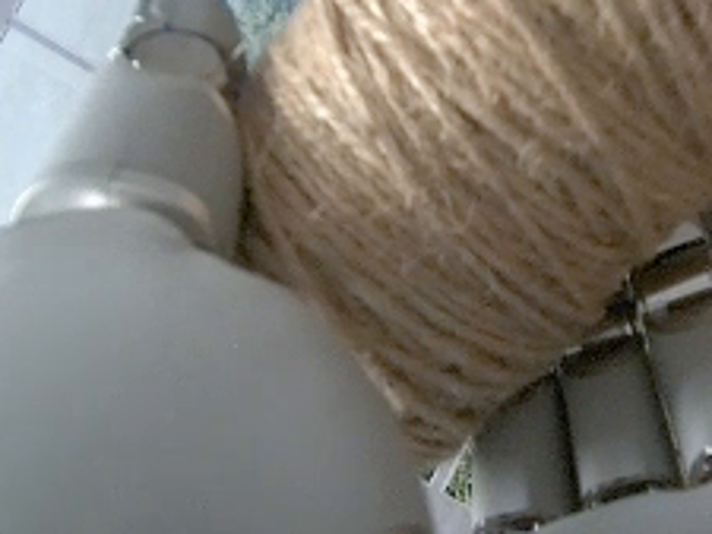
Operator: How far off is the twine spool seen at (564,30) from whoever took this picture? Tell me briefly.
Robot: I'd estimate 82mm.
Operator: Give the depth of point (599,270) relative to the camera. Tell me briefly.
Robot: Somewhere near 95mm.
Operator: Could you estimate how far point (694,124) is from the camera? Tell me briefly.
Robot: Close to 86mm.
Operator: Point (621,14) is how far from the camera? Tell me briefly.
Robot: I'd say 80mm.
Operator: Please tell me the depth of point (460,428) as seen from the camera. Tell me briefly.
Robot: 107mm.
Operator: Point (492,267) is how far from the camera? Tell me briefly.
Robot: 93mm, roughly.
